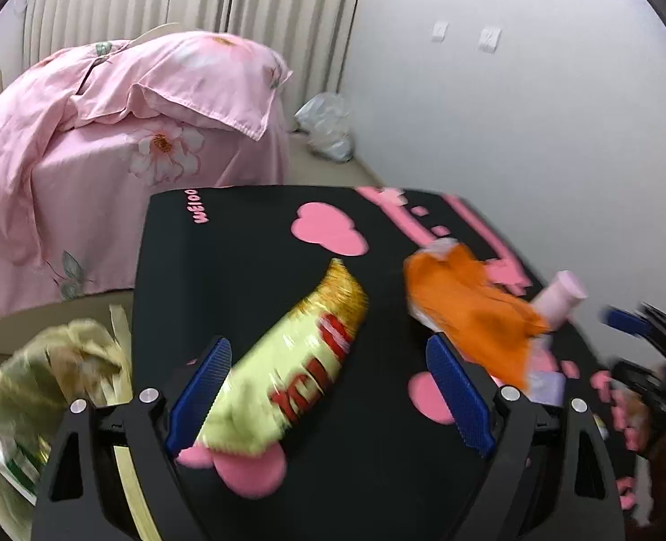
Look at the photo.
distance camera to the spot at pixel <209, 163>: 30 cm.
sensor-to-spot at pixel <484, 75> distance: 68 cm.
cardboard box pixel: Cardboard box not found.
yellow-green snack wrapper position in the image: <293, 366>
